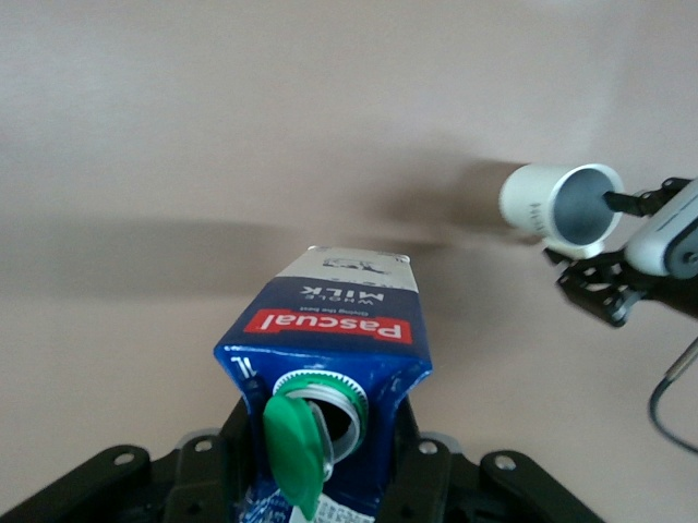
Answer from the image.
### Depth estimate for the spot at x=508, y=247, please. Answer in millimeters. A rough figure will do. Reply in plain English.
It's 519 millimeters away.

### Depth-wise, which is further back, the spot at x=310, y=287 or the spot at x=491, y=482? Reply in plain English.
The spot at x=310, y=287 is further away.

### Based on this photo, what's the distance between the spot at x=491, y=482 and the spot at x=85, y=47? Answer in millimeters. A rough figure will do. Reply in plain English.
That's roughly 469 millimeters.

### How far is the spot at x=626, y=116 away from the spot at x=156, y=204? Answer in millimeters. A rough figure will do. Reply in plain English.
Somewhere around 548 millimeters.

### Along the viewing direction, how far away is the spot at x=239, y=368? Answer in millimeters. A rough figure will do. Reply in plain English.
It's 130 millimeters away.

### need distance the spot at x=310, y=287 to the spot at x=508, y=247
Answer in millimeters. A rough figure will do. Reply in plain English.
Roughly 400 millimeters.

